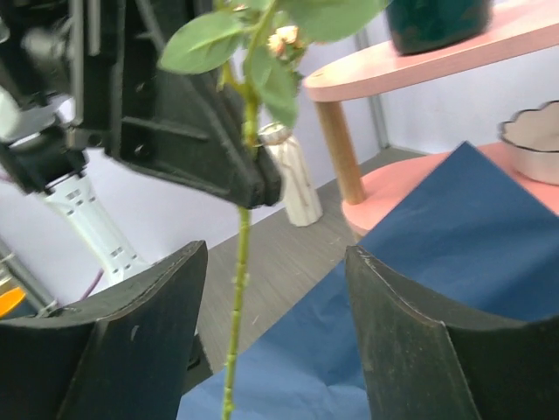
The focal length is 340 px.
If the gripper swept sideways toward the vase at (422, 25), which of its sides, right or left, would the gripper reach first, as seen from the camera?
Left.
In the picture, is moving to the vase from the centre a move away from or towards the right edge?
Towards.
